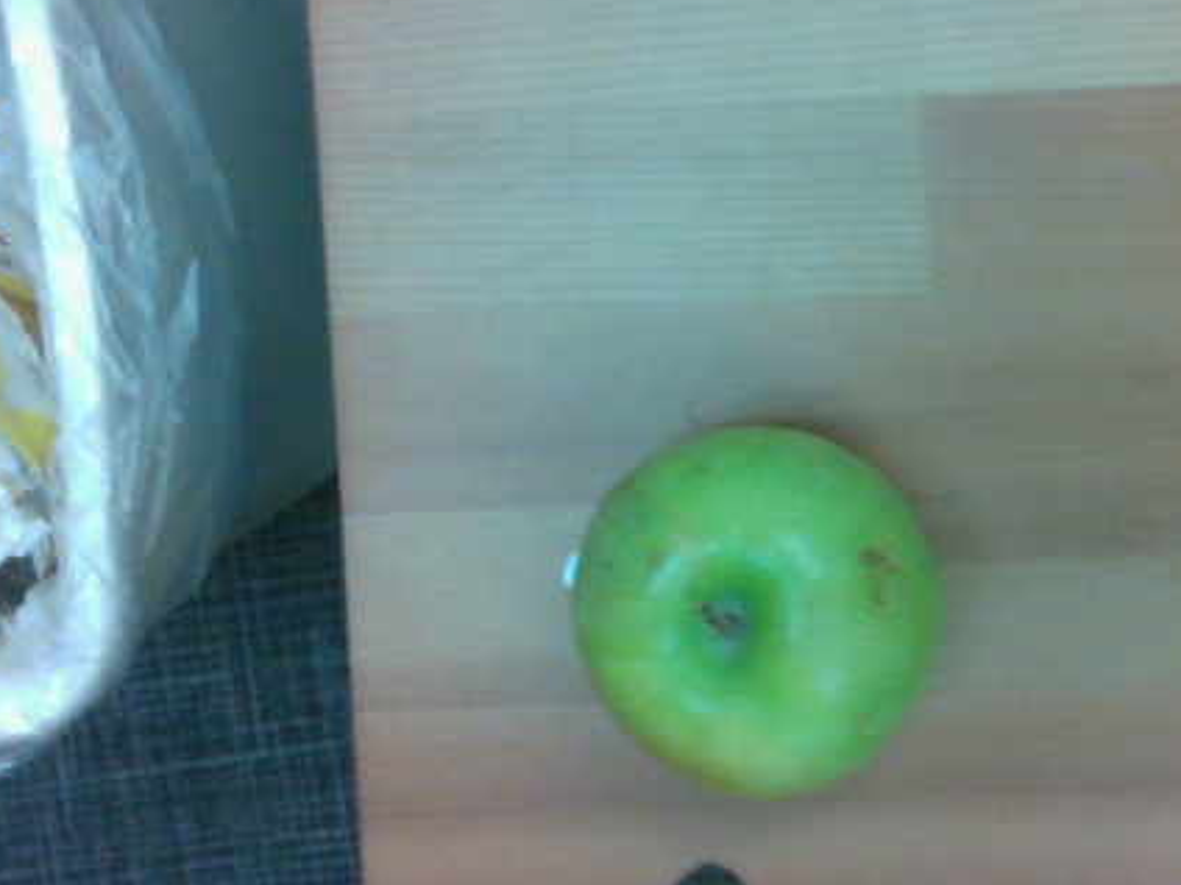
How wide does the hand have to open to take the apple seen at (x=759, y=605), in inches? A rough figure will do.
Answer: roughly 3 inches
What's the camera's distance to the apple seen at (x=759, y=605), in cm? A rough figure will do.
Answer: roughly 30 centimetres
